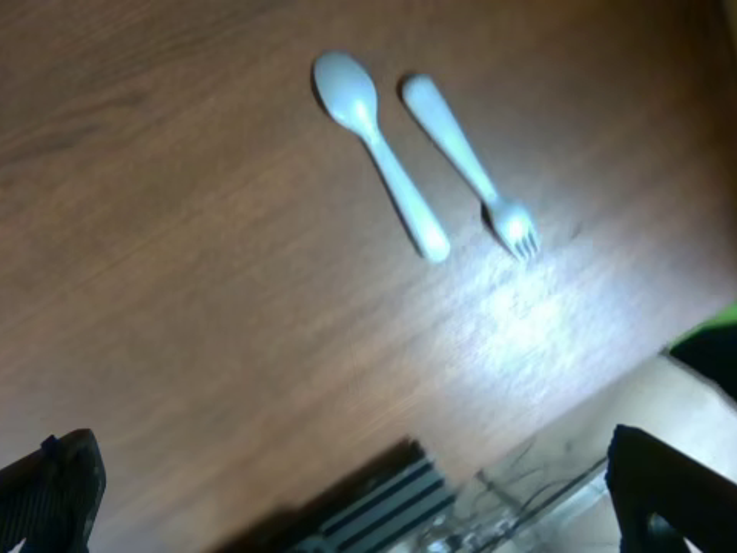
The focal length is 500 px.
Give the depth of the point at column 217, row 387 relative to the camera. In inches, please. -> In camera coordinates, the point at column 217, row 387 has a depth of 14.0 in.
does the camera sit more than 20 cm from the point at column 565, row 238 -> Yes.
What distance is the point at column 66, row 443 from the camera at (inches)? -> The camera is separated from the point at column 66, row 443 by 3.2 in.
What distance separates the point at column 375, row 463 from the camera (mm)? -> From the viewpoint of this photo, the point at column 375, row 463 is 403 mm away.
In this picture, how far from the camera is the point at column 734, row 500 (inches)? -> The depth of the point at column 734, row 500 is 2.7 in.
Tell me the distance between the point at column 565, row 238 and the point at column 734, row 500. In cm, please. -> The point at column 734, row 500 lies at a distance from the point at column 565, row 238 of about 34.0 cm.
